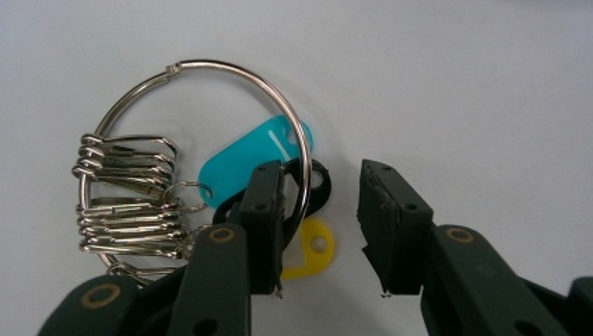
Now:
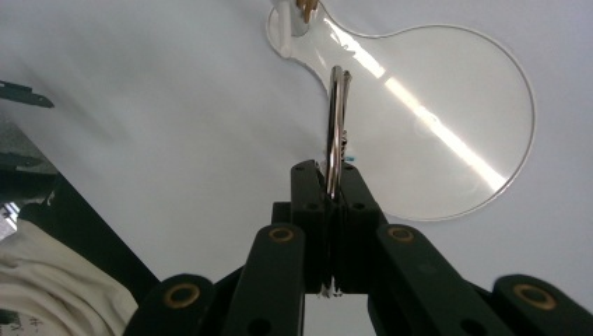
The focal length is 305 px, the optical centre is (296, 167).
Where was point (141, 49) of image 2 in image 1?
out of view
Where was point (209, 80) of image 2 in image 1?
out of view
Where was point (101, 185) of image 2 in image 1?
out of view
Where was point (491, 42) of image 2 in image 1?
out of view
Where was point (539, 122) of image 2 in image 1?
out of view
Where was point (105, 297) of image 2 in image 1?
out of view
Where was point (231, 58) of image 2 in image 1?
out of view
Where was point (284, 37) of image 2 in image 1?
out of view
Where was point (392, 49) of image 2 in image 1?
out of view
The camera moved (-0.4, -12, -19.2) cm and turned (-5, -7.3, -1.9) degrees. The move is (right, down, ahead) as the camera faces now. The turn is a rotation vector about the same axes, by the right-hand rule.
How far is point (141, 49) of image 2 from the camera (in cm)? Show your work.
Match in image 1: out of view, so can't triangulate
Depth by eye ≈ 31.3 cm
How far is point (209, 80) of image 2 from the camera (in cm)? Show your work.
Match in image 1: out of view, so can't triangulate
Depth by eye ≈ 30.4 cm
